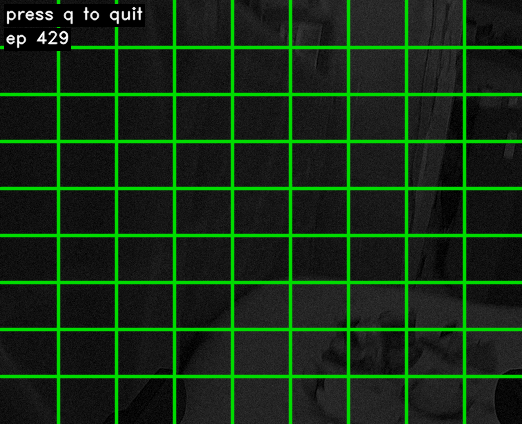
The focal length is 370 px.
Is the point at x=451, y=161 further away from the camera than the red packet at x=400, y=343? Yes.
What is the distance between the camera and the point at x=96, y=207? 0.113 m.
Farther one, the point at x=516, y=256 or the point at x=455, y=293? The point at x=455, y=293.
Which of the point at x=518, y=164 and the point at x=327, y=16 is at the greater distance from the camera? The point at x=518, y=164.
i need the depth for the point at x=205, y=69 0.145 m.
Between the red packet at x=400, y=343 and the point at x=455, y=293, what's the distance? 1.328 m.
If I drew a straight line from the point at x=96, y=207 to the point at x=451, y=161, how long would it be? 1.733 m.
